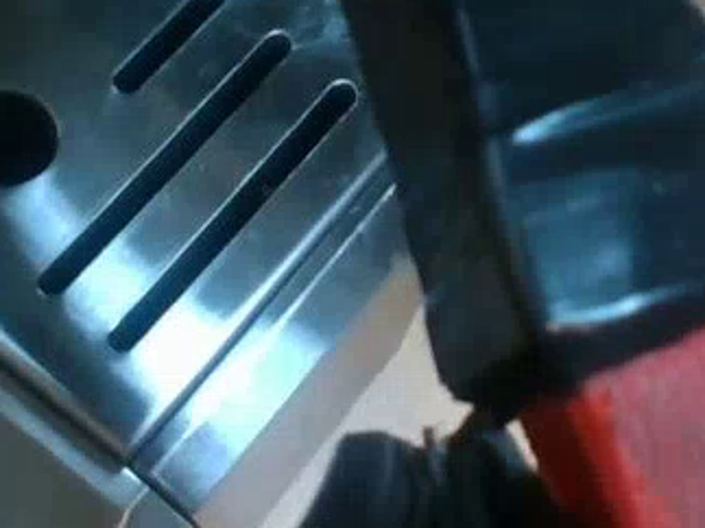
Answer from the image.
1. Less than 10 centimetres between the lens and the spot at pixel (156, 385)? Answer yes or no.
No
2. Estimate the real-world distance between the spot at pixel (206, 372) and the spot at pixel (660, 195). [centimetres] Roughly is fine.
14
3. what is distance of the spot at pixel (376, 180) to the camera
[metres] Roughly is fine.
0.24
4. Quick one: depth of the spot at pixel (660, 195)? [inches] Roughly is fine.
4
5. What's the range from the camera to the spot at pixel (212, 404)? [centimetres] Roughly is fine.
23
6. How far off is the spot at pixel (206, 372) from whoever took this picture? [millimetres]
225
